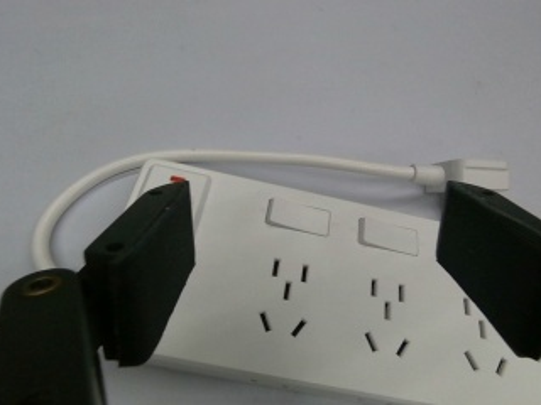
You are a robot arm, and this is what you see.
Q1. How far is the flat white plug located at [477, 174] to the strip located at [332, 287] (mm)? Number only.
A1. 102

Q2. Give me the difference in range between pixel [371, 110] and the flat white plug located at [477, 174], the first being farther. Give it in mm. Number only.
A2. 61

Q3. What's the depth of the strip located at [332, 287] in this frame (mm)? Number only.
A3. 156

Q4. What depth does the camera see pixel [423, 223] at (mm)? Number only.
A4. 177

Q5. Guess how far pixel [502, 314] is from the lens. Give it in mm. Number only.
A5. 80

Q6. How far back from the lens is pixel [213, 243] (mm)? Number only.
A6. 160

Q7. Given 400 mm, is pixel [308, 252] nearer the camera than that? (yes/no)
A7. Yes

